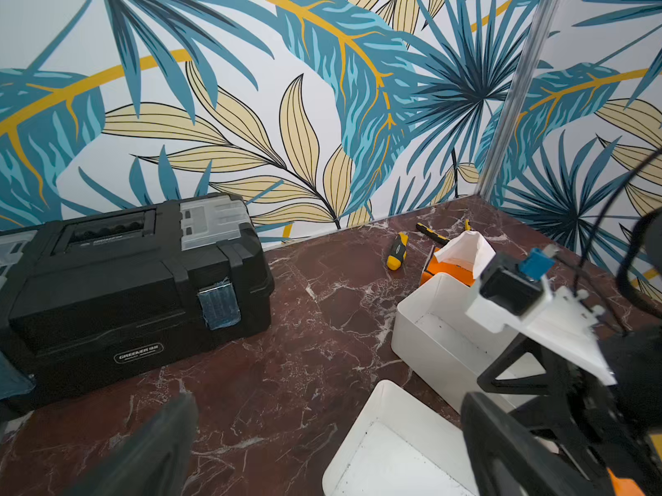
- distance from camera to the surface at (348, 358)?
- About 46.1 cm.
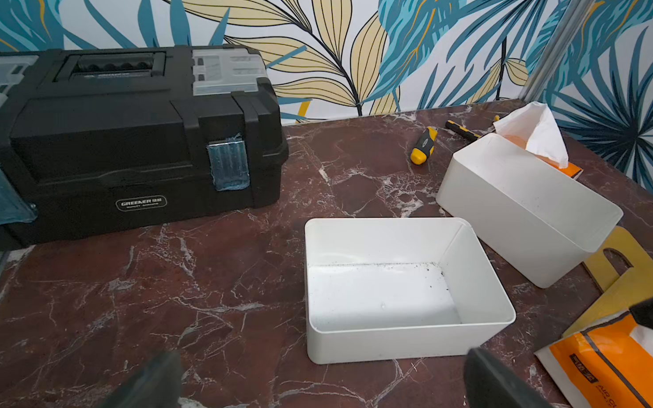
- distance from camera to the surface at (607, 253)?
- About 50.2 cm.
